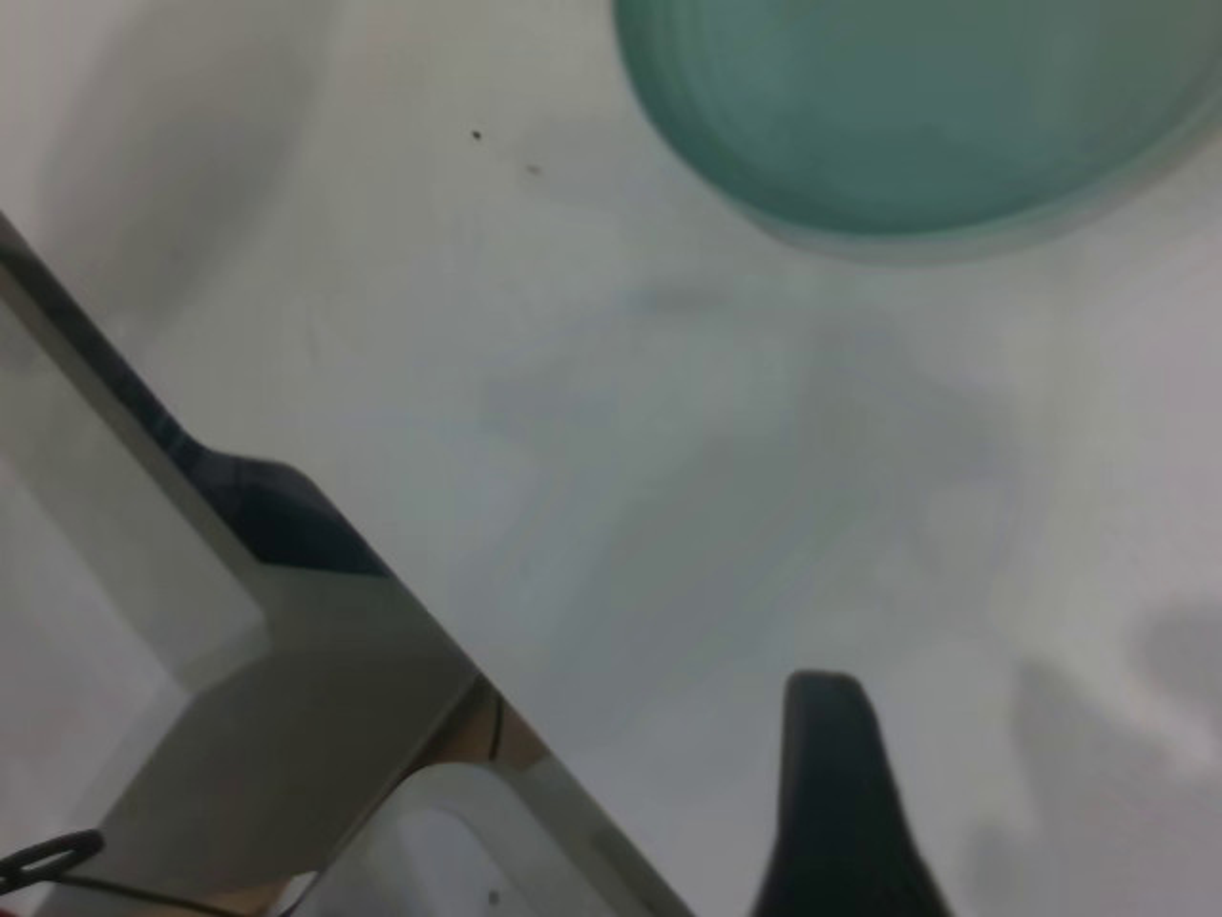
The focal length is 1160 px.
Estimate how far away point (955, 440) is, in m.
0.33
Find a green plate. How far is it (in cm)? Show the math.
Pixel: (842, 115)
Edge pixels: (652, 117), (1200, 117)
Size in the image = 1200 - 652 = 548 px
Real size ≈ 15.3 cm
Distance = focal length · real size / size in the image = 1160 · 15.3 / 548 = 32.4 cm
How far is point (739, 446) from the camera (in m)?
0.35
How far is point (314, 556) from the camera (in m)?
1.01
